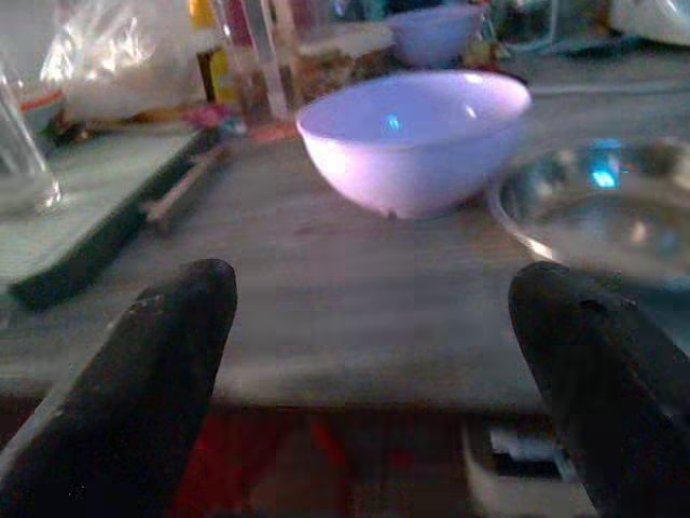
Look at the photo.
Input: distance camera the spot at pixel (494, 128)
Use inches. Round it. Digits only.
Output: 8
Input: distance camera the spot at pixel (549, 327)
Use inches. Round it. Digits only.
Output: 3
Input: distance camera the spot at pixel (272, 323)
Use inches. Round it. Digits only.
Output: 8
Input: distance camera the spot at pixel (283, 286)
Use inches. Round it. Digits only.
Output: 9
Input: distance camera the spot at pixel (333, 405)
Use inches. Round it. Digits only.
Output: 7
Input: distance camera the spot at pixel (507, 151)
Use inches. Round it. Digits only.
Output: 9
